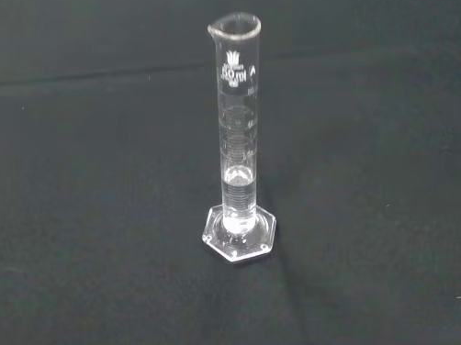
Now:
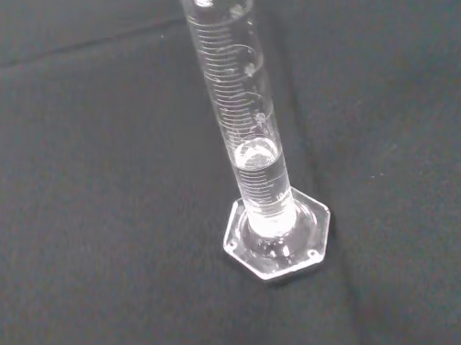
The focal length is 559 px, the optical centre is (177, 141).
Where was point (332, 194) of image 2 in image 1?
[277, 209]
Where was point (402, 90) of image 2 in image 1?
[327, 141]
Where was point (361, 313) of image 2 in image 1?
[294, 286]
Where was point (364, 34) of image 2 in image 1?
[303, 96]
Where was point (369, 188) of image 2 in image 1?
[302, 206]
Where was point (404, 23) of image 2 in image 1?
[331, 92]
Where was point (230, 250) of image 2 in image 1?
[207, 241]
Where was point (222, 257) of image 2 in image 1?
[201, 244]
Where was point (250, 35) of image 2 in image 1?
[254, 104]
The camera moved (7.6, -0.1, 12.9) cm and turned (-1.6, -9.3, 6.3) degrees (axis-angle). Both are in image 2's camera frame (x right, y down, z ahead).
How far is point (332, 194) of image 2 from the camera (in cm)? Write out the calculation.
Match in image 1: (277, 209)
Lens distortion: small
Without the rotation = (277, 209) rotated by (1.6, 9.3, -6.3) degrees = (380, 179)
Disparity in x = 380 − 332 = 48 px
Pixels from centre = 380 − 177 = 203 px
Depth = (focal length × move right − pixels from centre × move ahead) ÷ disparity = (559 × 7.6 − 203 × 12.9) ÷ 48 = (4248.4 − 2618.7) ÷ 48 = 1629.7 ÷ 48 = 34.0 cm
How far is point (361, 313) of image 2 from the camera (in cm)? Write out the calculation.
Match in image 1: (294, 286)
Lens distortion: small
Without the rotation = (294, 286) rotated by (1.6, 9.3, -6.3) degrees = (407, 257)
Disparity in y = 257 − 313 = -56 px
Pixels from centre = 257 − 141 = 116 px
Depth = (focal length × move down − pixels from centre × move ahead) ÷ disparity = (559 × (-0.1) − 116 × 12.9) ÷ (-56) = (-55.9 − 1496.4) ÷ (-56) = -1552.3 ÷ (-56) = 27.7 cm
